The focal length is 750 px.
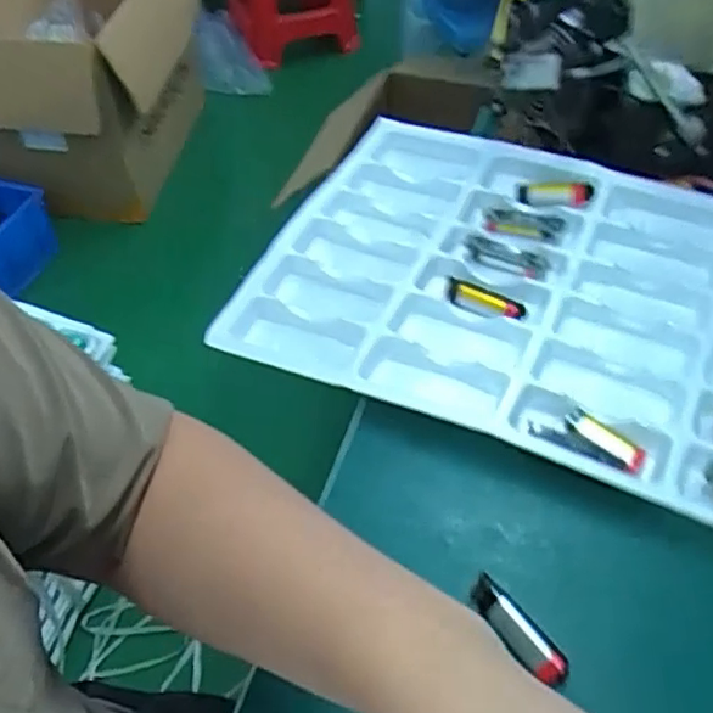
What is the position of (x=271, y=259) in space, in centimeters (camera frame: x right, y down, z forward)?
(-7.0, -8.0, 61.6)

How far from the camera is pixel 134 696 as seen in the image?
1.877 feet

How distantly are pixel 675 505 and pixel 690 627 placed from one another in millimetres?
73

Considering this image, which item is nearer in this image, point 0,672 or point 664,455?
point 0,672

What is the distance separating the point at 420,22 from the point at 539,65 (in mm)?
1367

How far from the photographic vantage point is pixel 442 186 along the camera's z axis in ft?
2.281

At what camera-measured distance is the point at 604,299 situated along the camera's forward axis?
595mm

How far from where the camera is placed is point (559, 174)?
67.2 centimetres

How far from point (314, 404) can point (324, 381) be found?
0.76 inches

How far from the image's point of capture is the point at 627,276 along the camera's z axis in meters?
0.616

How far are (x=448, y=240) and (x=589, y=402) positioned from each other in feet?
0.651

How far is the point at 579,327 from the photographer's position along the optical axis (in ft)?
1.872

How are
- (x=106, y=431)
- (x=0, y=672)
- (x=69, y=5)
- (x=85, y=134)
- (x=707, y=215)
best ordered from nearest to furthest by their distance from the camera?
(x=0, y=672) → (x=106, y=431) → (x=707, y=215) → (x=85, y=134) → (x=69, y=5)

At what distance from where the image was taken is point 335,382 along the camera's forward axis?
1.730 feet

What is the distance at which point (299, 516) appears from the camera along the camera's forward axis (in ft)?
1.110

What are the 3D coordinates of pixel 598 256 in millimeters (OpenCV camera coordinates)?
(202, -84, 625)

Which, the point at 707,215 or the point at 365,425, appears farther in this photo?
the point at 707,215

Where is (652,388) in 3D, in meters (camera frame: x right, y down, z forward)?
(0.210, 0.023, 0.531)

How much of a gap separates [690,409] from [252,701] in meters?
0.342

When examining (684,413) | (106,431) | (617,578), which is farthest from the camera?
(684,413)

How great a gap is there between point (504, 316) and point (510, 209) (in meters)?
0.140

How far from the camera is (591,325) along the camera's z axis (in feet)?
1.881

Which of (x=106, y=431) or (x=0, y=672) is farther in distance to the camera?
(x=106, y=431)
